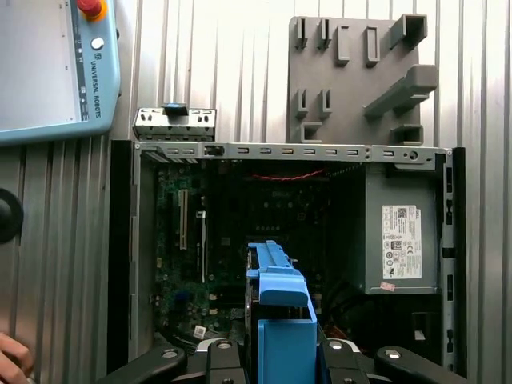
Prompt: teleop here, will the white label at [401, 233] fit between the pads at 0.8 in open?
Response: no

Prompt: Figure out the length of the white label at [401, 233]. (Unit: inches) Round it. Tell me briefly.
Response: Probably 3 in.

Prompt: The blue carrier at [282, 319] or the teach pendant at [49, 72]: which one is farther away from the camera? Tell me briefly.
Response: Farther: the teach pendant

